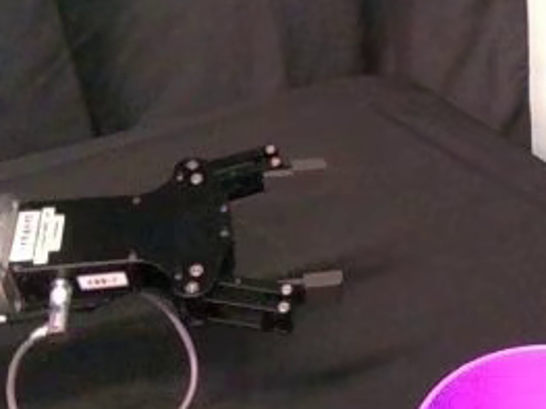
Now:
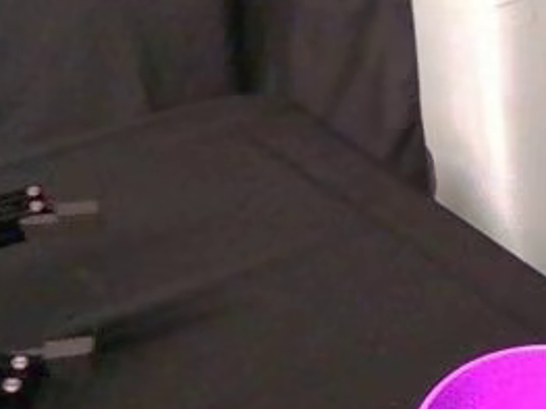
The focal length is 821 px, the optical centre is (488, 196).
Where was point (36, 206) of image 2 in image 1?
[275, 162]
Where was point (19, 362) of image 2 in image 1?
[286, 289]
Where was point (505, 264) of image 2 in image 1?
out of view
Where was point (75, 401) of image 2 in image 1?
[282, 336]
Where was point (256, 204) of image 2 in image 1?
[403, 174]
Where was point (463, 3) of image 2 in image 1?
out of view
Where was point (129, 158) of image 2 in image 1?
[278, 130]
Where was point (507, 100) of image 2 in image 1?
out of view
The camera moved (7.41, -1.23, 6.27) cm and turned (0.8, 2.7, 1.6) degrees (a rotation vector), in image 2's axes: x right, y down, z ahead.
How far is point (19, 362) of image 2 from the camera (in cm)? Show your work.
In image 1: (286, 289)
Lens distortion: small
Corrected for the turn = (286, 289) rotated by (-0.8, -2.7, -1.6) degrees = (247, 308)
Parallax in x = 247 - 19 = 228 px
Pixels from centre = 247 - 488 = -241 px
Depth = (focal length × move right - pixels from centre × move ahead) / parallax = (821 × 7.41 - (-241) × 6.27) / 228 = (6083.61 - (-1511.07)) / 228 = 7594.68 / 228 = 33.3 cm
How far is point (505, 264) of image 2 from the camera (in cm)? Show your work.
In image 1: out of view, so can't triangulate
Depth ≈ 54.5 cm
